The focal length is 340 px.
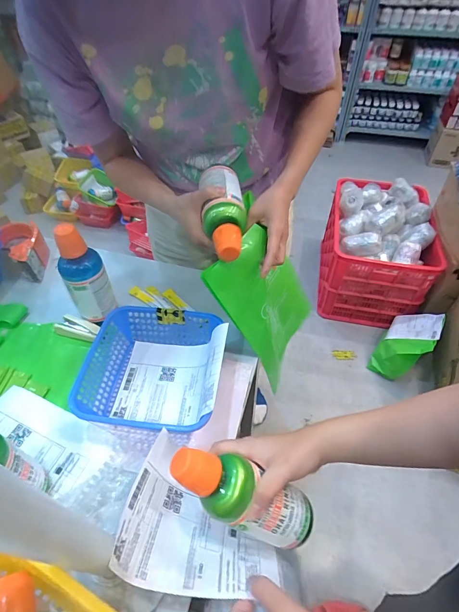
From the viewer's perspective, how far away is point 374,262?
4.393 ft

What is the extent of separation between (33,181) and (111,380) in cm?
197.2

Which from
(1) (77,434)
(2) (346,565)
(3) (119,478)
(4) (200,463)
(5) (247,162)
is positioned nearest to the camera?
(4) (200,463)

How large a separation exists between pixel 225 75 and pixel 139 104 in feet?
0.447

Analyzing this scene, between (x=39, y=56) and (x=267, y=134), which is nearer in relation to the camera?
(x=39, y=56)

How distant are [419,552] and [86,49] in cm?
145.0

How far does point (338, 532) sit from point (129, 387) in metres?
0.901

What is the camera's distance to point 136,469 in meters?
0.468

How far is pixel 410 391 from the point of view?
1.342 meters

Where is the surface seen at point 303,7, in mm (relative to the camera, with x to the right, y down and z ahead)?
(80, -320, 368)

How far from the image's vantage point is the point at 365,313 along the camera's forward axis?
1.541 metres

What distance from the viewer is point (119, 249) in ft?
6.528

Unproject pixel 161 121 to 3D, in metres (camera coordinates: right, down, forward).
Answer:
(-0.103, -0.280, 0.521)

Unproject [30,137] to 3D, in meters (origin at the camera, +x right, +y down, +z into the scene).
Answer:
(-1.382, -1.168, 2.385)

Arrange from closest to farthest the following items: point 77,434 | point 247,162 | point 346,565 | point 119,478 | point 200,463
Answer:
point 200,463 → point 119,478 → point 77,434 → point 247,162 → point 346,565

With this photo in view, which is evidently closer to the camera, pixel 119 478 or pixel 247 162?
pixel 119 478

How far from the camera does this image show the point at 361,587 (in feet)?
3.237

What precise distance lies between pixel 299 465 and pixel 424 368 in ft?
3.832

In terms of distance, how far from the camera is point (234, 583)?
0.367 metres

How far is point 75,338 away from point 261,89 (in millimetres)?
496

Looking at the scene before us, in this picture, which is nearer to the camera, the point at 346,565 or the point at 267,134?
the point at 267,134

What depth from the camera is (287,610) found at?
1.050 feet

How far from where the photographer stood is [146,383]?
0.554 meters
